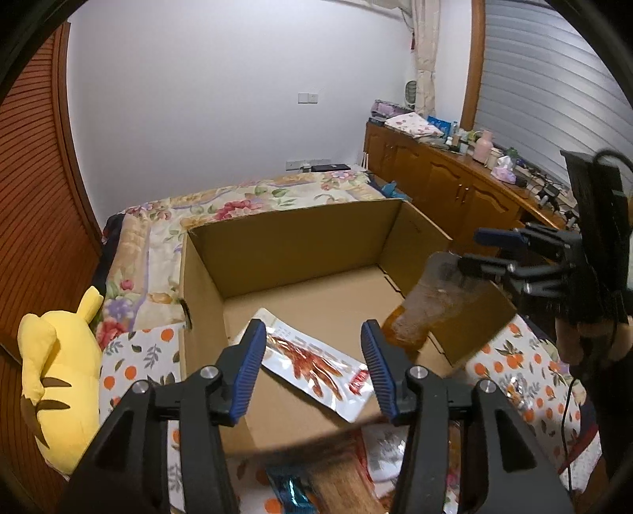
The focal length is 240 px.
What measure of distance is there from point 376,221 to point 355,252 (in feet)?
0.194

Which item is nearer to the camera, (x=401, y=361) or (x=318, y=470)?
(x=401, y=361)

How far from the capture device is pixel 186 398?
0.059 m

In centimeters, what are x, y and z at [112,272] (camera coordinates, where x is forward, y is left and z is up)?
(55.9, 62.8, -3.0)

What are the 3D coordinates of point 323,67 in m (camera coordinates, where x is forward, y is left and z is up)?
(1.471, -0.068, 1.553)

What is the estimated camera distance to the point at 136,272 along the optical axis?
2.048ft

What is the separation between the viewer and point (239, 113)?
4.999 ft

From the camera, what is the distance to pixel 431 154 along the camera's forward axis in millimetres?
1404

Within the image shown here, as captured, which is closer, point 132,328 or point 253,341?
point 253,341

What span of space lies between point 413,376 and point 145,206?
1.252 m

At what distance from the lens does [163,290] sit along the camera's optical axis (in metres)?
0.649

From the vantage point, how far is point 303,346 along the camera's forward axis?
27.1cm

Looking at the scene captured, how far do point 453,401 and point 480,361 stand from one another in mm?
297

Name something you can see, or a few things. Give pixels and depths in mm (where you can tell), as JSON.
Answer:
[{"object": "open cardboard box", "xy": [293, 245], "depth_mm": 320}, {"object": "yellow plush toy", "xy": [55, 376]}, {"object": "orange-print cloth", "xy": [135, 364], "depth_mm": 233}]

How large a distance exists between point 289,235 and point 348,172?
4.035 feet

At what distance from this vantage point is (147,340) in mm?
264

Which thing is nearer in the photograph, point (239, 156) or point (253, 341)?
point (253, 341)

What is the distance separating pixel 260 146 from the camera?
5.824 ft
